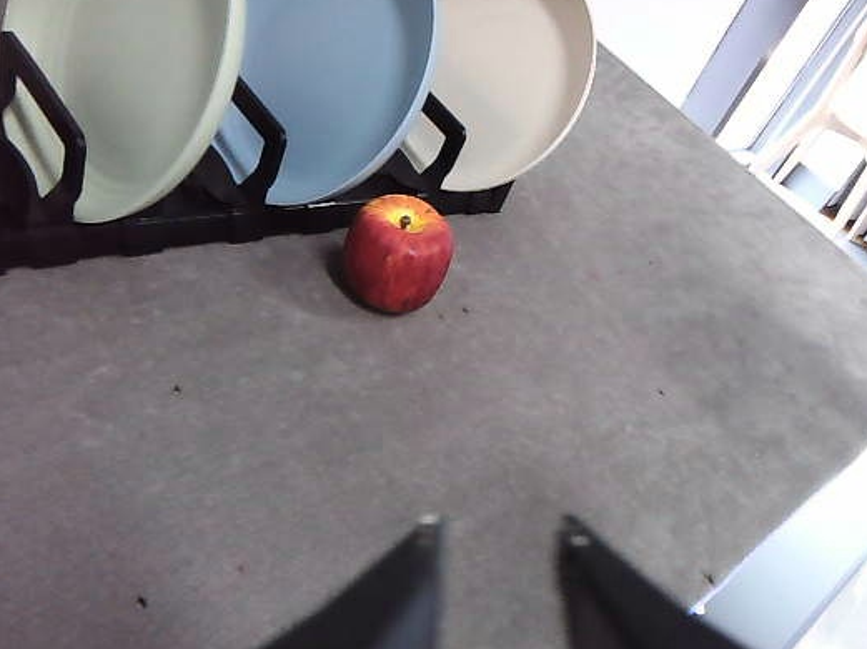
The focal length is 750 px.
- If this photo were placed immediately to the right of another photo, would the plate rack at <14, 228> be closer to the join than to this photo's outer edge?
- Yes.
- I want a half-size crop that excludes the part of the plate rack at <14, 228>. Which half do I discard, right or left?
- Left.
